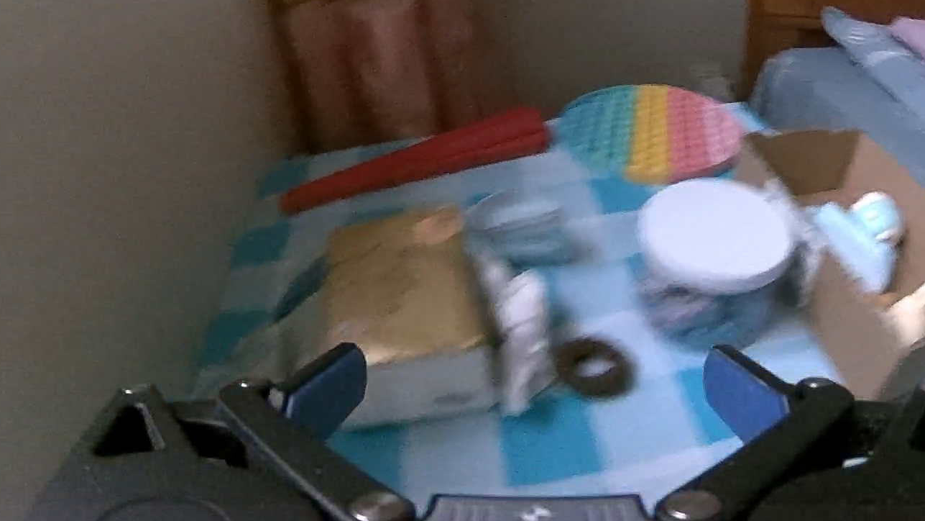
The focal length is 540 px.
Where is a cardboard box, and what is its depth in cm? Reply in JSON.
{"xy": [399, 292], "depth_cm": 30.6}
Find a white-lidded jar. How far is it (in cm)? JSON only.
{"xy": [714, 243], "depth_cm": 31.2}
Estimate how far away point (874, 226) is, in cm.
36.0
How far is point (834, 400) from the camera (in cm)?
8.4
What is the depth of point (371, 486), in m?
0.064
